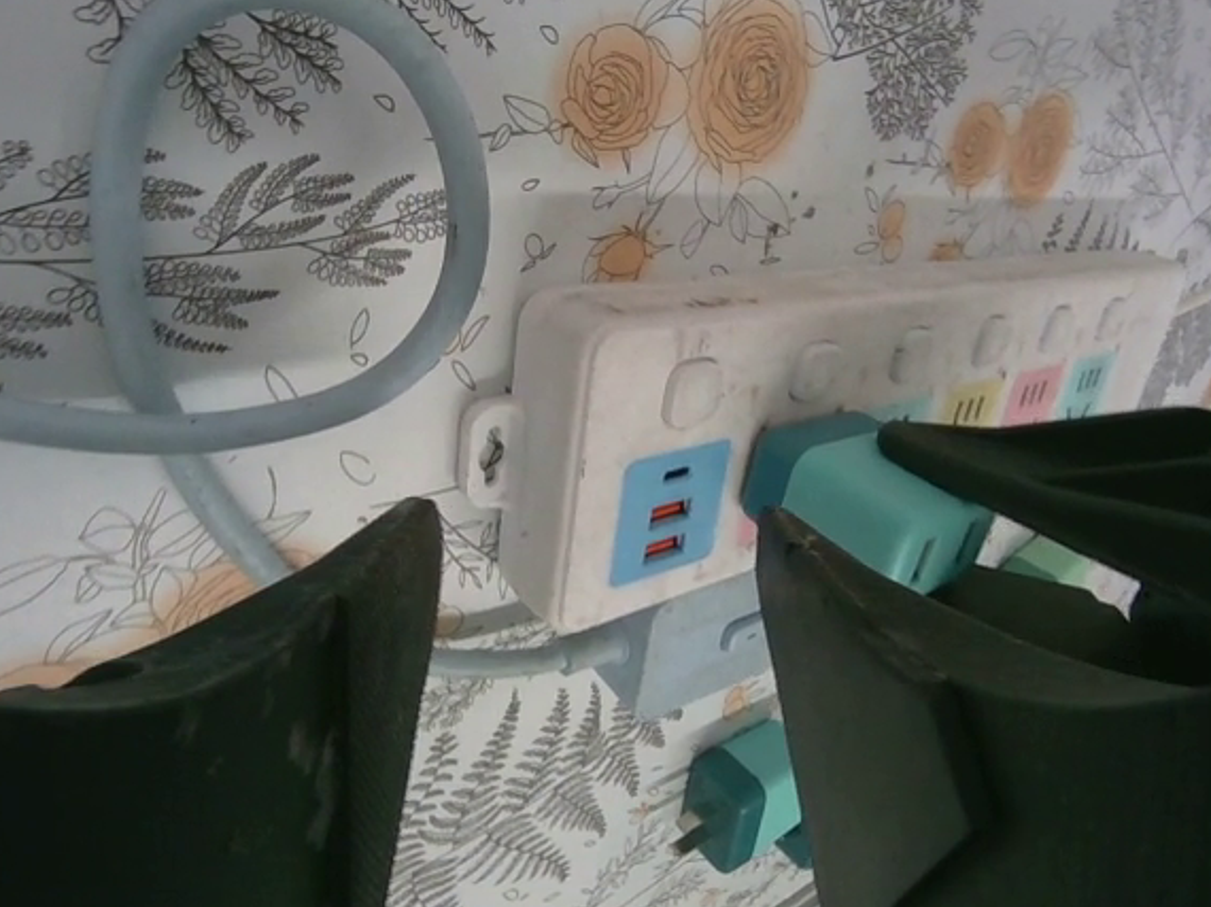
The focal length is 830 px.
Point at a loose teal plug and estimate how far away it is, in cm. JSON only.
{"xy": [734, 808], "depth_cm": 30.0}
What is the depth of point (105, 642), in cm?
16.2
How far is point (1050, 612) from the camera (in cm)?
20.2
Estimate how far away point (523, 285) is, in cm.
18.7
